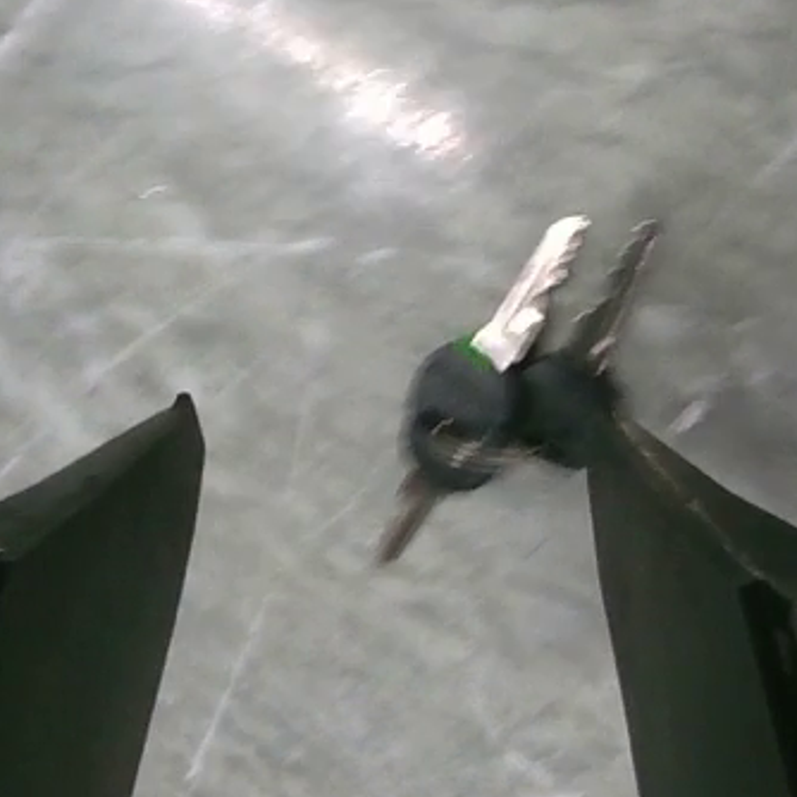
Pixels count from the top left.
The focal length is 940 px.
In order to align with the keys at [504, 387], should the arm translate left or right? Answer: right
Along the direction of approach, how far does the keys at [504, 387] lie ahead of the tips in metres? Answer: 0.027 m forward.
